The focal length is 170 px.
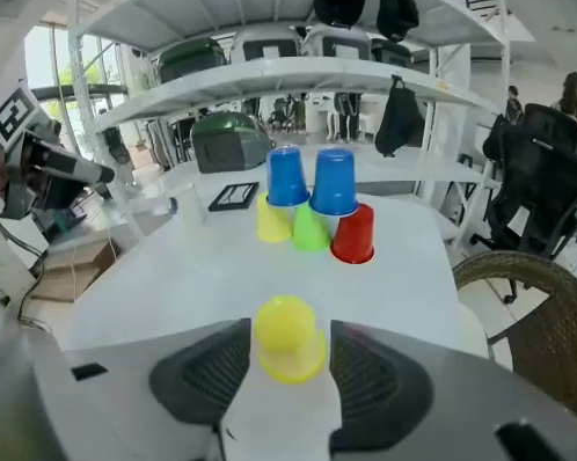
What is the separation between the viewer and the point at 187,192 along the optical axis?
0.342 m

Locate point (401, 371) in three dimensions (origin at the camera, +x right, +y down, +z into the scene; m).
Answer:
(0.043, 0.054, 0.048)

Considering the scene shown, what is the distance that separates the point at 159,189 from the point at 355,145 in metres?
1.176

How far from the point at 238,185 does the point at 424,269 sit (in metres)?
0.540

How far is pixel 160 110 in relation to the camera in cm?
76.5

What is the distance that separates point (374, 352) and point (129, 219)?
94.9cm

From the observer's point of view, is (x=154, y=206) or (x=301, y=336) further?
(x=154, y=206)

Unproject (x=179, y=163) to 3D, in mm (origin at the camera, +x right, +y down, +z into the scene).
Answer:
(-781, -480, 1099)

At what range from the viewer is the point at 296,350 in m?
0.109

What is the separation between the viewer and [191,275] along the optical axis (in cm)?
27.4

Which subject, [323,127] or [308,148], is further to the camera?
[323,127]

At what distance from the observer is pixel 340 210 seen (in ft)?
0.740

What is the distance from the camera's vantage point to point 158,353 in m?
0.048

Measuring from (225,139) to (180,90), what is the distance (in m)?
0.253

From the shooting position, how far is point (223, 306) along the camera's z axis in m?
0.223

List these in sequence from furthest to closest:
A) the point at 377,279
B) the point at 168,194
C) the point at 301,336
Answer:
the point at 168,194, the point at 377,279, the point at 301,336

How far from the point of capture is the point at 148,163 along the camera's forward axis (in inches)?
159.65

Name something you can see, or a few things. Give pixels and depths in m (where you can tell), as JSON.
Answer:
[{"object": "wicker chair", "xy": [542, 323]}, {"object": "lone yellow cup", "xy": [287, 341], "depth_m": 0.112}]
